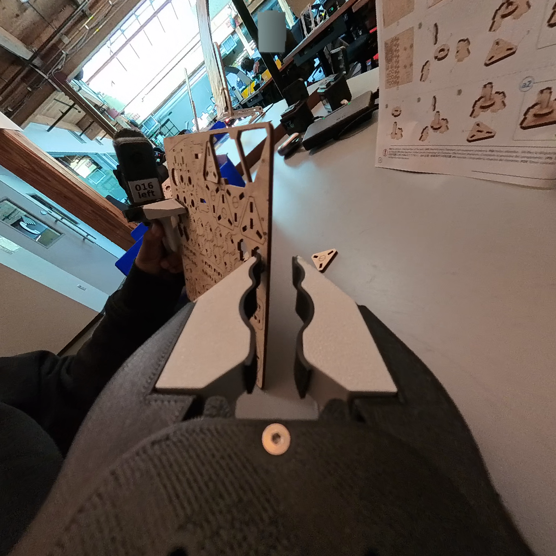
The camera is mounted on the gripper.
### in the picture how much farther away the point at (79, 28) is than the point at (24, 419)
3.711 m

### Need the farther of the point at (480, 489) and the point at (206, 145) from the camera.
The point at (206, 145)

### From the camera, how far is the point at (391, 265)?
0.191 m

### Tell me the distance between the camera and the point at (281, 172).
0.501 m

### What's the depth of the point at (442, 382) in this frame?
0.126 m

